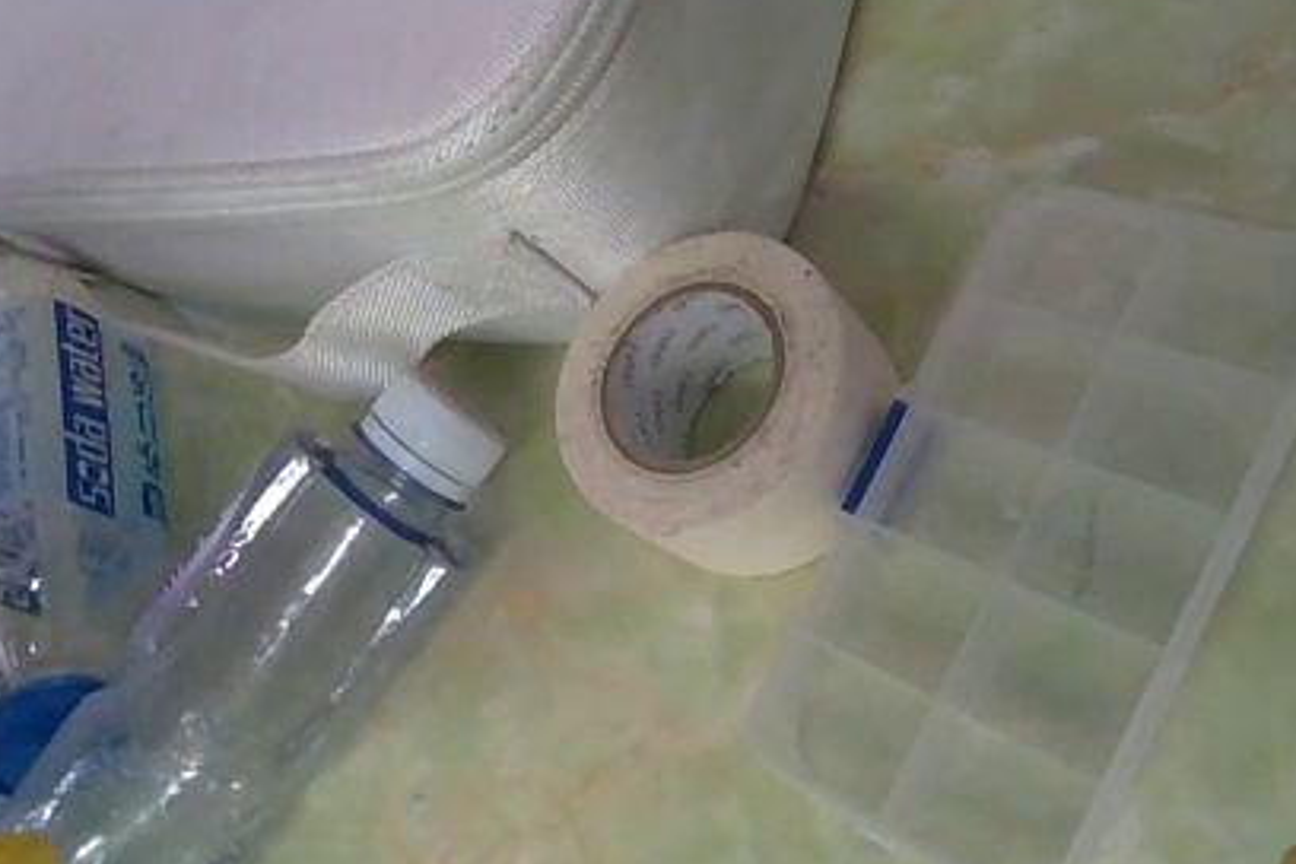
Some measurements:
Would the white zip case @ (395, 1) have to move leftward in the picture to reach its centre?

No.

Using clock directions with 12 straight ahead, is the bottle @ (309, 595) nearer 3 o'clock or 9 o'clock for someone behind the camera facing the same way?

9 o'clock.

